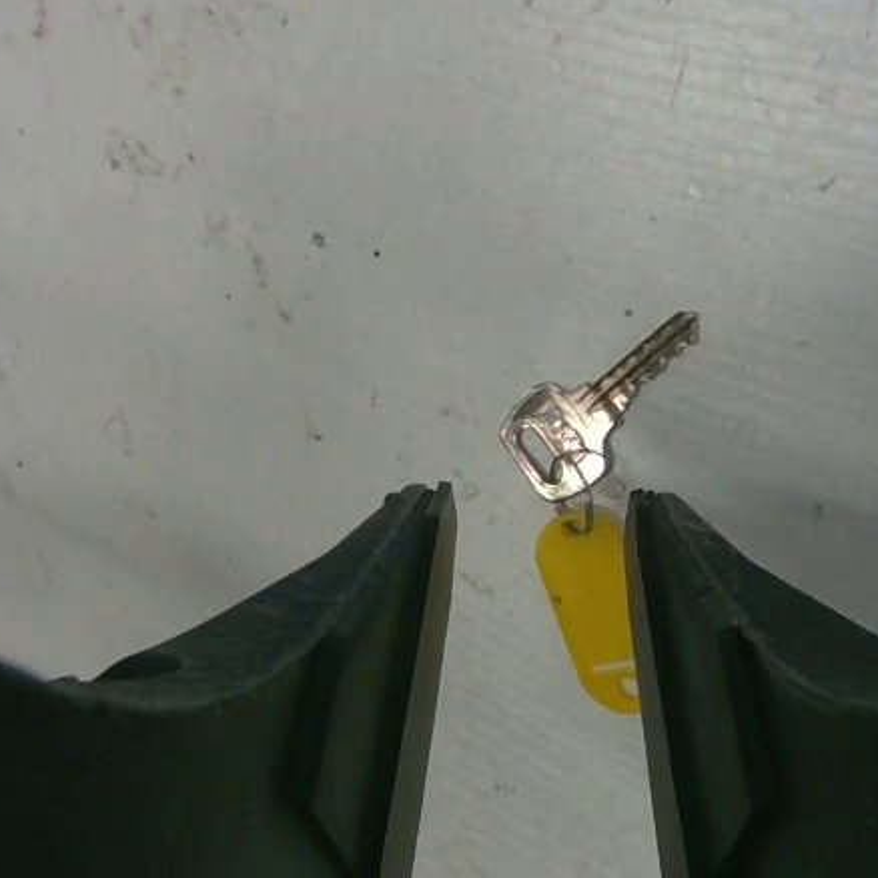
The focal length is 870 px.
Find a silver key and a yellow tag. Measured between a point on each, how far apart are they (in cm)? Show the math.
Silver key: pixel (570, 417), depth ≈ 19.5 cm
Yellow tag: pixel (582, 558), depth ≈ 19.5 cm
Gap in the image plane ≈ 3.2 cm
Depth gap = 19.5 - 19.5 = 0.0 cm
Total distance = √(gap in the image plane² + depth gap²) = √(3.2² + 0.0²) = 3.2 cm
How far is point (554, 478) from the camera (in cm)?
19.9
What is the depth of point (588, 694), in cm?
20.6
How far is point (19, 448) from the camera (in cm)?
27.5
